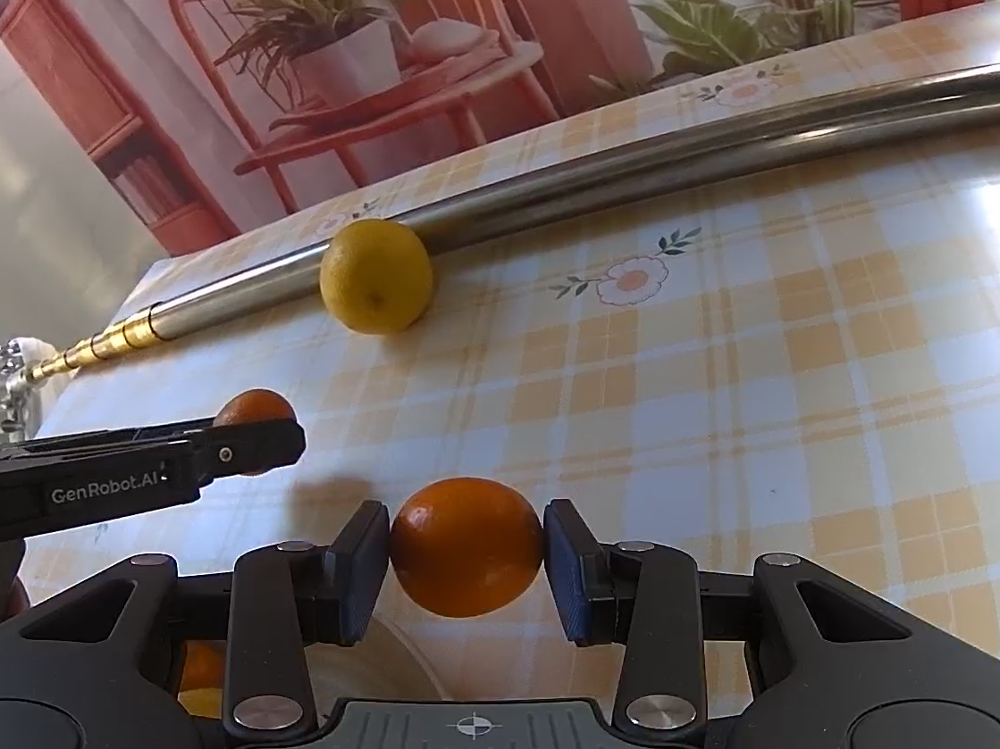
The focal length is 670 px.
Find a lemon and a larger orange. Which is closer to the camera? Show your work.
Lemon: pixel (374, 274), depth: about 29.9 cm
Larger orange: pixel (464, 545), depth: about 12.8 cm
Comparison: 12.8 < 29.9
Closer: larger orange
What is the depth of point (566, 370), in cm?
25.7
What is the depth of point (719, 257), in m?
0.256
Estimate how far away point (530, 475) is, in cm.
22.9
